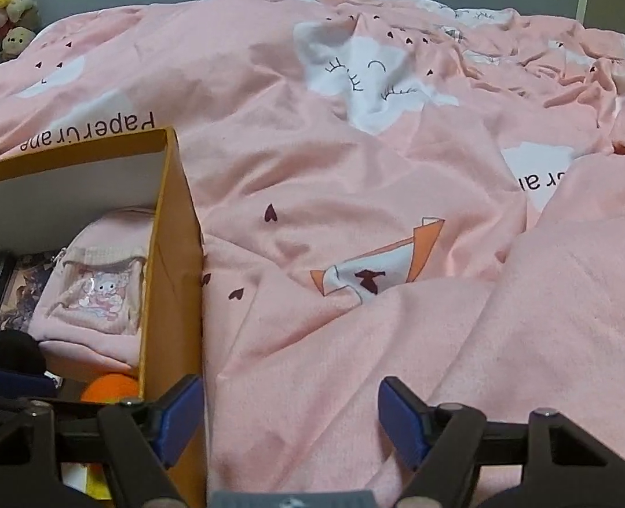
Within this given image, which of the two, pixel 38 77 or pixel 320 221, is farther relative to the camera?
pixel 38 77

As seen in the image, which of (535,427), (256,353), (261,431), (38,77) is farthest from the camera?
(38,77)

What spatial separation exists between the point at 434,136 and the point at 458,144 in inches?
1.22

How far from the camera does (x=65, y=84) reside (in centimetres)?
47.4

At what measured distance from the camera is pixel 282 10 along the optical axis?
0.49 metres

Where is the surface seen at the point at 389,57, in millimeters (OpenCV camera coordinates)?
(102, -259, 522)

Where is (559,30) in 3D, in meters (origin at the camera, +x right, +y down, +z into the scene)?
(0.553, -0.506, 0.761)

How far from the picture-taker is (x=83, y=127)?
414 millimetres

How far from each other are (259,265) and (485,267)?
157 millimetres

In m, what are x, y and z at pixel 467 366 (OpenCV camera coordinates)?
(0.058, 0.041, 0.151)

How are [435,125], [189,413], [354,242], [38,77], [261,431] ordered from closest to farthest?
[189,413] < [261,431] < [354,242] < [435,125] < [38,77]

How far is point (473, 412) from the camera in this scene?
9.1 centimetres

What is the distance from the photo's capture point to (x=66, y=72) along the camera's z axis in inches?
20.02

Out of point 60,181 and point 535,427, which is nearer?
point 535,427

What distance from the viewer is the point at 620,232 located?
175 mm

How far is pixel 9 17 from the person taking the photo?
1382mm

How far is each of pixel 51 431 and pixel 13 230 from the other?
0.905ft

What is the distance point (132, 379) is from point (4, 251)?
0.18 metres

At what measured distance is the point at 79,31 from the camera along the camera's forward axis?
0.69 metres

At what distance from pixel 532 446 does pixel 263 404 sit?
0.15 metres

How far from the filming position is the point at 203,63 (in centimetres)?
41.2

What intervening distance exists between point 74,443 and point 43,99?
534 millimetres

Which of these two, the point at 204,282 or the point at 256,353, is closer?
the point at 256,353
